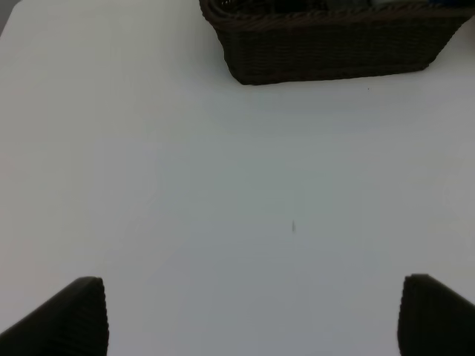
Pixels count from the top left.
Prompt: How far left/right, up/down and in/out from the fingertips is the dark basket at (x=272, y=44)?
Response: Right: 31mm, then up: 22mm, then forward: 377mm

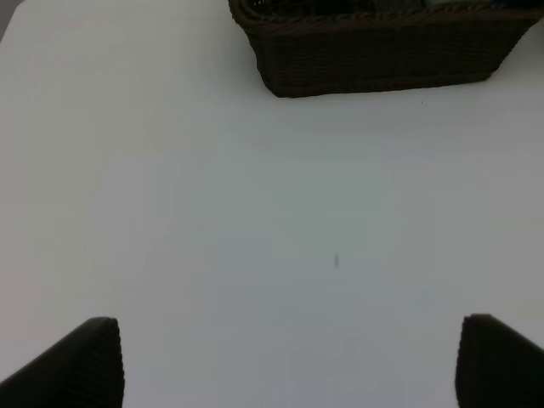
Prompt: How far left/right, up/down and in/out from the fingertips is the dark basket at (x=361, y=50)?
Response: Right: 75mm, then up: 22mm, then forward: 382mm

